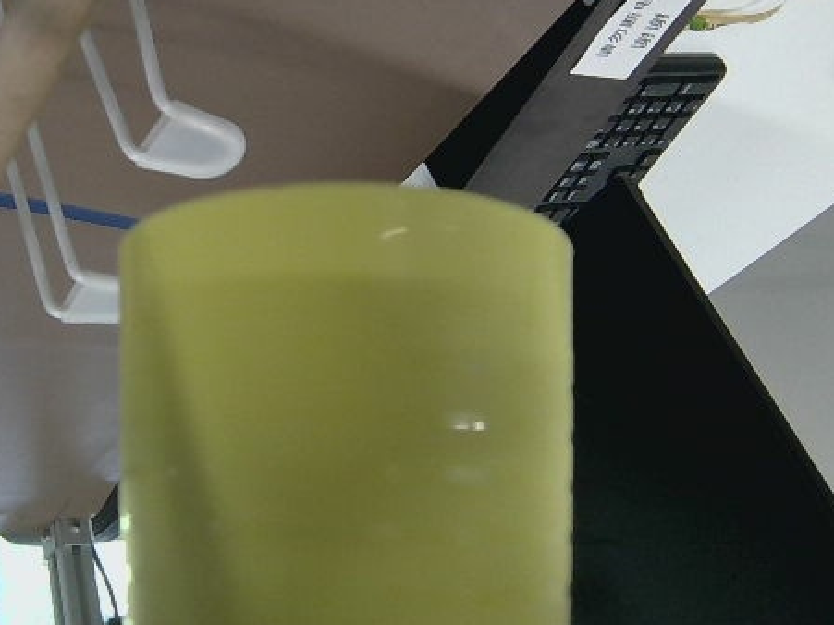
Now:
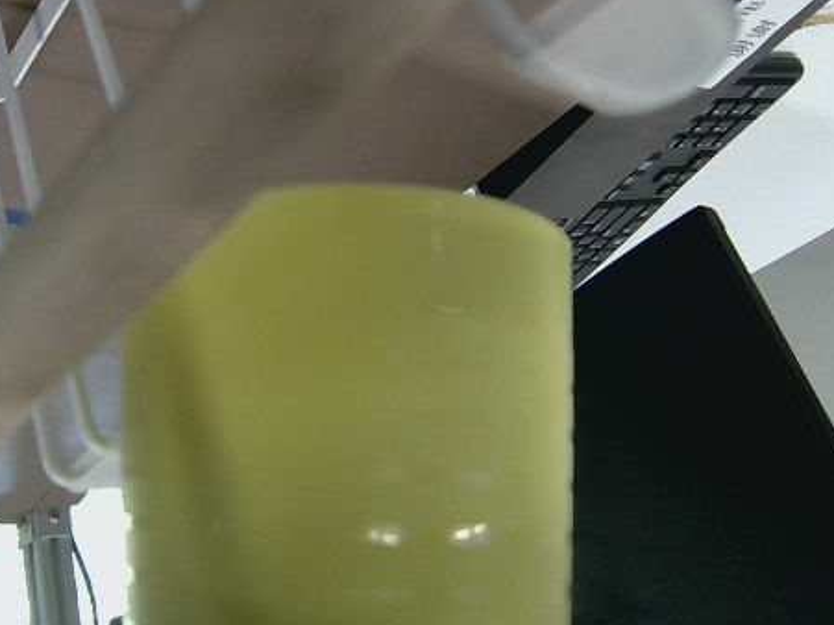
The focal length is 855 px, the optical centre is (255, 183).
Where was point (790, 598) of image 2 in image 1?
[717, 502]
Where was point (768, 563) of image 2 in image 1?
[697, 475]
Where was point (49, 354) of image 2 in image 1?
[24, 80]
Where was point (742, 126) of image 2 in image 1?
[680, 123]
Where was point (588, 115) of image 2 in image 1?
[520, 108]
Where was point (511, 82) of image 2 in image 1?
[431, 68]
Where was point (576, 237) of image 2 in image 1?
hidden
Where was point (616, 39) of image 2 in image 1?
out of view
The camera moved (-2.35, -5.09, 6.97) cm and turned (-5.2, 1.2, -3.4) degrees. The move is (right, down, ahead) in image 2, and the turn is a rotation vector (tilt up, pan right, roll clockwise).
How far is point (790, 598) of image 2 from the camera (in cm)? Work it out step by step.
Same point in image 1: (717, 502)
Lens distortion: small
Corrected for the turn = (717, 502) rotated by (5.2, -1.2, 3.4) degrees = (664, 438)
Disparity in y = 438 - 598 = -160 px
Pixels from centre = 438 - 183 = 255 px
Depth = (focal length * move down - pixels from centre * move ahead) / disparity = (855 * (-5.09) - 255 * 6.97) / (-160) = (-4351.95 - 1777.35) / (-160) = -6129.3 / (-160) = 38.3 cm
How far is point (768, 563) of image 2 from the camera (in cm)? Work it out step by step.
Same point in image 1: (697, 475)
Lens distortion: small
Corrected for the turn = (697, 475) rotated by (5.2, -1.2, 3.4) degrees = (648, 412)
Disparity in y = 412 - 563 = -151 px
Pixels from centre = 412 - 183 = 229 px
Depth = (focal length * move down - pixels from centre * move ahead) / disparity = (855 * (-5.09) - 229 * 6.97) / (-151) = (-4351.95 - 1596.13) / (-151) = -5948.08 / (-151) = 39.4 cm
